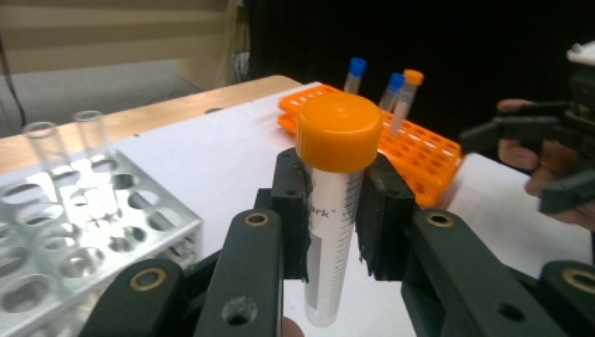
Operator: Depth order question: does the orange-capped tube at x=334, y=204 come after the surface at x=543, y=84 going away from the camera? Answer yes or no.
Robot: no
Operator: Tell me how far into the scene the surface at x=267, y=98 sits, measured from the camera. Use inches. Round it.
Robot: about 21 in
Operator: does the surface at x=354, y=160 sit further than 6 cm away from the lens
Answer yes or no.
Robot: yes
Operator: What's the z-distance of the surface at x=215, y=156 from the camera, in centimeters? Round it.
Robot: about 37 cm
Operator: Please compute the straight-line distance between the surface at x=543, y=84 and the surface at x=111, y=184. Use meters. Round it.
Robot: about 1.07 m
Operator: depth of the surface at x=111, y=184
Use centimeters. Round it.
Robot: about 20 cm
